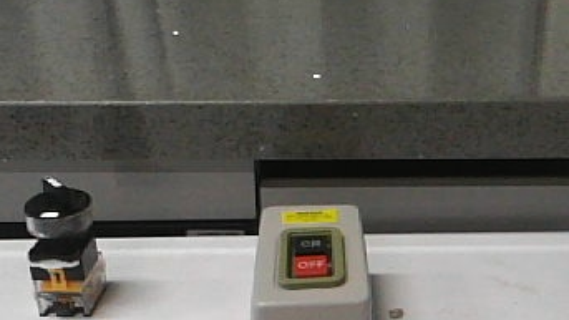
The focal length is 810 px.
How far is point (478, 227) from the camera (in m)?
0.546
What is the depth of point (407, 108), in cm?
49.5
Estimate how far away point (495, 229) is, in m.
0.546
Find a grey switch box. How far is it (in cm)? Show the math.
Position in the image: (311, 267)
Edges: (252, 295), (370, 295)
Apparent size = 370 − 252 = 118 px
Actual size ≈ 5.6 cm
Depth = focal length × actual size / apparent size = 810 × 5.6 / 118 = 38.4 cm
